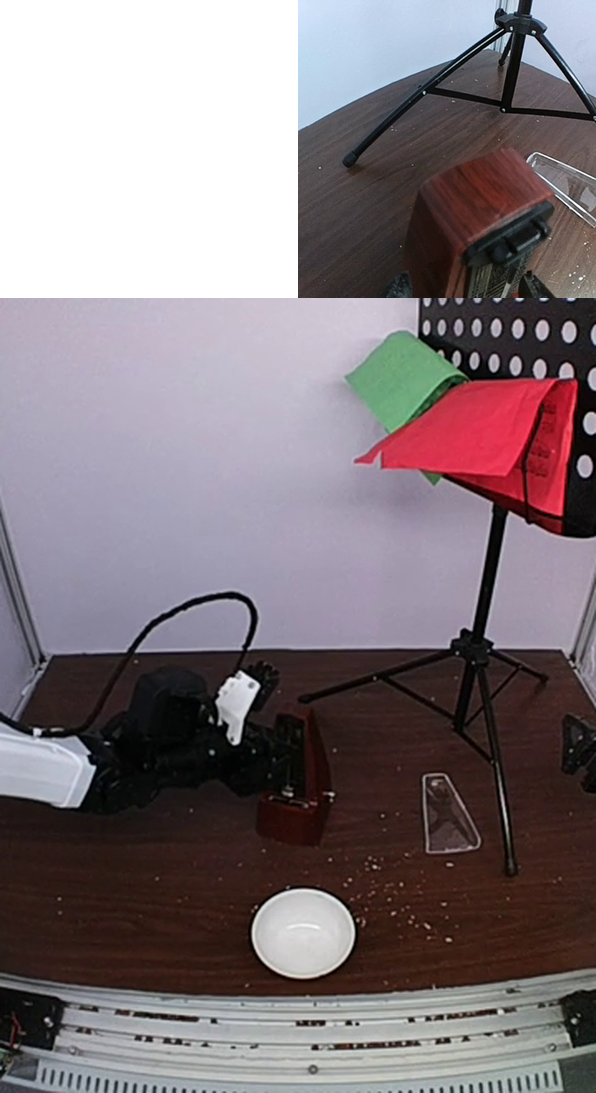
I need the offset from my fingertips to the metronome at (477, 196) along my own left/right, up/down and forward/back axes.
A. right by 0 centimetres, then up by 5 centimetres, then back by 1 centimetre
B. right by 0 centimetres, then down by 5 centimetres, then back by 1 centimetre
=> A
